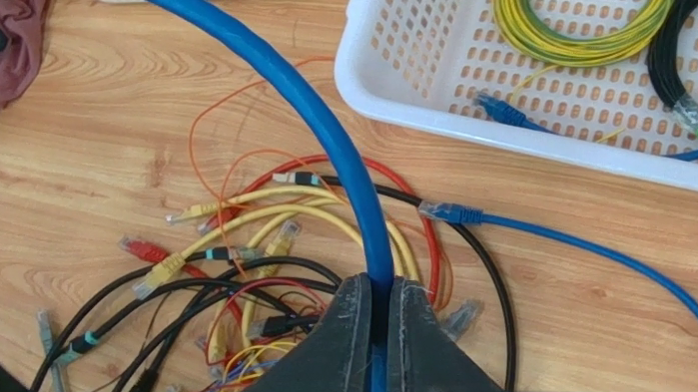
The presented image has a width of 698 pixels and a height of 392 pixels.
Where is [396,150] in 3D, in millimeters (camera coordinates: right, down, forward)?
(37, -34, 485)

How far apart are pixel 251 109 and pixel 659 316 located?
34.7cm

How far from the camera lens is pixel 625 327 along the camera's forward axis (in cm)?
39.2

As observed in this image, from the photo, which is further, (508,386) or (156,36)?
(156,36)

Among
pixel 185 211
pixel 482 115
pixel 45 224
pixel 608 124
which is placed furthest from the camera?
pixel 45 224

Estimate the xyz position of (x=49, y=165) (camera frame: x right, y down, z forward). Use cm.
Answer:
(-27.5, -2.8, 60.5)

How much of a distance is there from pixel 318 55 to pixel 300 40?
0.95 inches

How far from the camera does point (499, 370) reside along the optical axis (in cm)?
41.0

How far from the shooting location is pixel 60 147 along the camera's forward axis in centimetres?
60.7

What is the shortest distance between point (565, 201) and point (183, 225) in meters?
0.300

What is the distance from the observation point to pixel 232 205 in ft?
1.666

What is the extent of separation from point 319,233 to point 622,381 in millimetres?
232

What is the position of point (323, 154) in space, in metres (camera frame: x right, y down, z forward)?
(-0.019, -0.032, 0.499)

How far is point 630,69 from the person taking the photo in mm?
434

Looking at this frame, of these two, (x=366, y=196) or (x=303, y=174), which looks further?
(x=303, y=174)

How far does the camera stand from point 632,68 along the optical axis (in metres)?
0.434

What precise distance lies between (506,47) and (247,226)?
24.0cm

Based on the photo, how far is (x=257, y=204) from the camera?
51.2cm

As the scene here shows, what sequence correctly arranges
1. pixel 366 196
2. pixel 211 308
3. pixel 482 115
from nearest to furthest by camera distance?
pixel 366 196 → pixel 482 115 → pixel 211 308

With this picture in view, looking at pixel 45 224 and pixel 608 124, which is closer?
pixel 608 124

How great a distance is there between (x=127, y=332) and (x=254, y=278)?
0.121 metres

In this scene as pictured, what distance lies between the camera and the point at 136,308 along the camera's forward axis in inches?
20.38

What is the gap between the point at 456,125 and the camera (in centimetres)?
35.8
